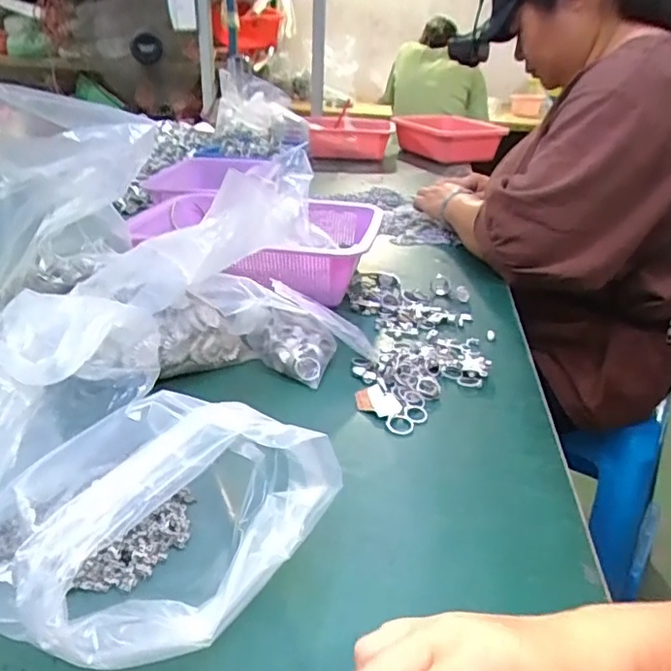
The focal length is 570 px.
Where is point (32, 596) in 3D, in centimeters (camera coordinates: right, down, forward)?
(-11.5, 9.9, 21.6)

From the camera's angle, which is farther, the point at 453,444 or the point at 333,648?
the point at 453,444

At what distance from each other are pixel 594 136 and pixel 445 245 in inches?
11.23

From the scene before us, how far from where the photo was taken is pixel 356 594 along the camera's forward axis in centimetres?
32.6

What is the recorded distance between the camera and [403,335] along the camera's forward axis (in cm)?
61.1

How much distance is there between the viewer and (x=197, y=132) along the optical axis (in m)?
1.443

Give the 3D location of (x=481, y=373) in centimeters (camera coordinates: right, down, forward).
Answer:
(13.6, 3.6, 53.2)

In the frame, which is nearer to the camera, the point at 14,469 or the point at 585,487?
the point at 14,469

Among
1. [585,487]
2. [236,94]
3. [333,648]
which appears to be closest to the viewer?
[333,648]

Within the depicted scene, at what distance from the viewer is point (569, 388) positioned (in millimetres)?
833

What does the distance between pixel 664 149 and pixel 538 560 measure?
51.1cm

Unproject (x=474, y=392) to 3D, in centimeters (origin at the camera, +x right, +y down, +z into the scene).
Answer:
(12.6, 5.1, 51.6)

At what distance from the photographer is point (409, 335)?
2.019 feet

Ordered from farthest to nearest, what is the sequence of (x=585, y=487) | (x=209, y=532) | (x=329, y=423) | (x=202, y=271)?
(x=585, y=487)
(x=329, y=423)
(x=202, y=271)
(x=209, y=532)

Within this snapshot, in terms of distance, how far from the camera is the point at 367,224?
0.829 meters

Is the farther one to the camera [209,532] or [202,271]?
[202,271]

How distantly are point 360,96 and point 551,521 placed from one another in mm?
2642

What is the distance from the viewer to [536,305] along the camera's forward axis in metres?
0.803

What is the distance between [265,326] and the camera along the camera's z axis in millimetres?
570

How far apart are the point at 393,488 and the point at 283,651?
14.2 centimetres

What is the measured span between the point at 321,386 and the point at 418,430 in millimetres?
104

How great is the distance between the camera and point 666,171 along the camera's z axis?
660mm

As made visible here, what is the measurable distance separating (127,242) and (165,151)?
29.21 inches
